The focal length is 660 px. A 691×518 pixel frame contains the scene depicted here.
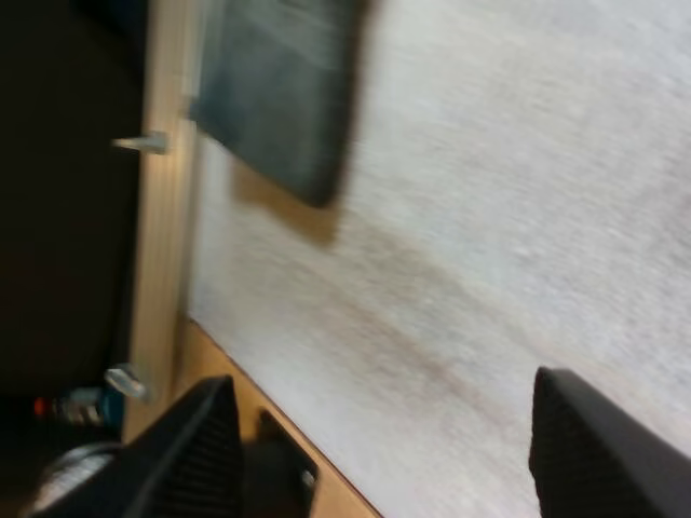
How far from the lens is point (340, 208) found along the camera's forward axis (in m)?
0.387

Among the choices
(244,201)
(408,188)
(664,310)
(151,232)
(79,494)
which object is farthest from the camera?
(151,232)

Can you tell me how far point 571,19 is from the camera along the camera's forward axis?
261 millimetres

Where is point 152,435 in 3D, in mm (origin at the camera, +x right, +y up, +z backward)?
(-29, -24, -96)

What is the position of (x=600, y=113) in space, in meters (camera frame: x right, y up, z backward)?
(0.096, 0.060, -0.256)

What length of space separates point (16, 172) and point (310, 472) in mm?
405

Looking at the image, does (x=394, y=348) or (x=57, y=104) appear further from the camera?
(x=57, y=104)

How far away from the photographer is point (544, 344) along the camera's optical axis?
0.287m

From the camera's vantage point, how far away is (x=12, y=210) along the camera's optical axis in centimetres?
63.1

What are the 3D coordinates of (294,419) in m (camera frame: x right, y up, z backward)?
(-0.040, -0.102, -0.445)

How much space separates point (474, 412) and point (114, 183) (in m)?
0.485

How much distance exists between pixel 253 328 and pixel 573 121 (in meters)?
0.286

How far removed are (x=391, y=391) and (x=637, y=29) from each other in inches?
8.48

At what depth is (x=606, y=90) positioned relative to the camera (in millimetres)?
254

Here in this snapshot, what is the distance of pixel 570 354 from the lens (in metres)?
0.278

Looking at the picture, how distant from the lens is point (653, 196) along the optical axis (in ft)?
0.801

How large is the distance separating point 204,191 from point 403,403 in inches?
9.93

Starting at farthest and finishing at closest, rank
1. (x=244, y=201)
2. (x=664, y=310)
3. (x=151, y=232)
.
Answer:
(x=151, y=232) > (x=244, y=201) > (x=664, y=310)

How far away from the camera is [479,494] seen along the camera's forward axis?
32.3 centimetres

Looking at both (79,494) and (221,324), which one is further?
(221,324)

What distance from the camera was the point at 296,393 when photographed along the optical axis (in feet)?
1.444

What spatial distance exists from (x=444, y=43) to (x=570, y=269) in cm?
12.3

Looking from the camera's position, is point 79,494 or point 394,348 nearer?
point 79,494
